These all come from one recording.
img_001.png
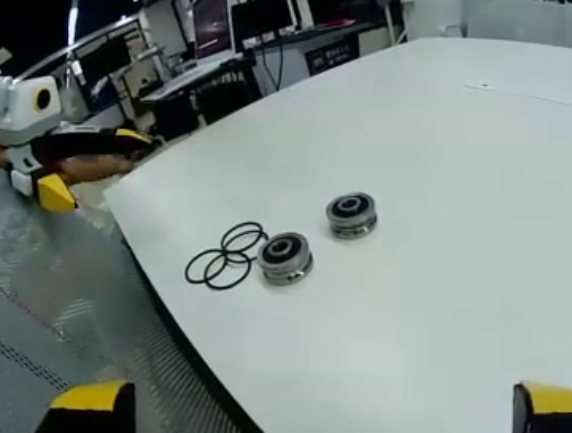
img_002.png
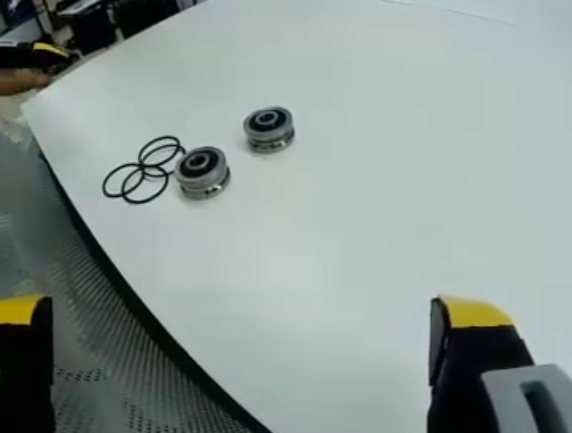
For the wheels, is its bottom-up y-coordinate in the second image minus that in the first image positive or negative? positive
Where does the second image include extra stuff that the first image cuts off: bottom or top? bottom
